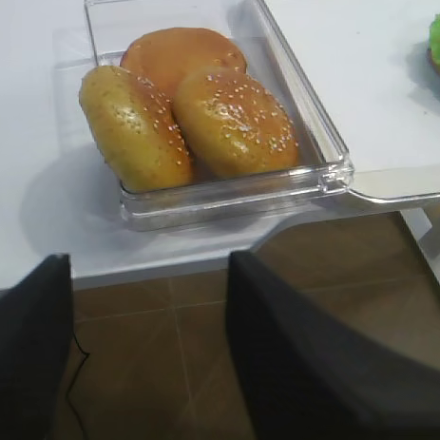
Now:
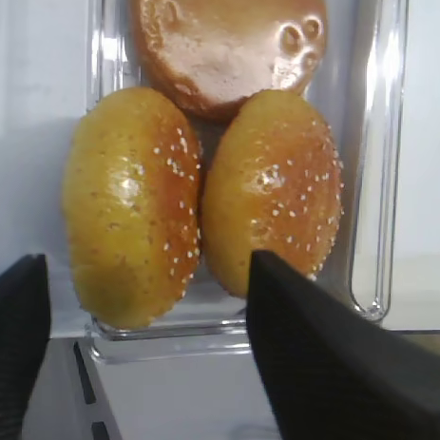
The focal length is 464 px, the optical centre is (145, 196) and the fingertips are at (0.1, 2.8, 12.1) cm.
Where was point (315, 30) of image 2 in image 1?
[235, 57]
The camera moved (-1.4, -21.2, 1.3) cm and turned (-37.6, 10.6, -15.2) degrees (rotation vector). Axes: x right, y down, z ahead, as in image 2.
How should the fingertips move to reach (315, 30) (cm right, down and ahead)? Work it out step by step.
Match in image 1: (235, 57)
Lens distortion: small
With the camera's turn undone = (235, 57) rotated by (37.6, -10.6, 15.2) degrees = (279, -382)
Parallax in y = -382 - 30 = -412 px
Pixels from centre = -382 - 196 = -578 px
Depth = (focal length * move down - pixels from centre * move ahead) / parallax = (464 * (-21.2) - (-578) * 1.3) / (-412) = (-9836.8 - (-751.4)) / (-412) = -9085.4 / (-412) = 22.1 cm
Right of the camera = (x - centre x) * depth / focal length = (315 - 145) * 22.1 / 464 = 8.1 cm
Down from the camera = (y - centre y) * depth / focal length = (30 - 196) * 22.1 / 464 = -7.9 cm
From the fingertips = (right, down, depth) - fingertips = (8.1, -7.9, 22.1) - (0.1, 2.8, 12.1) = (8.0, -10.7, 10.0) cm
Between the fingers? no
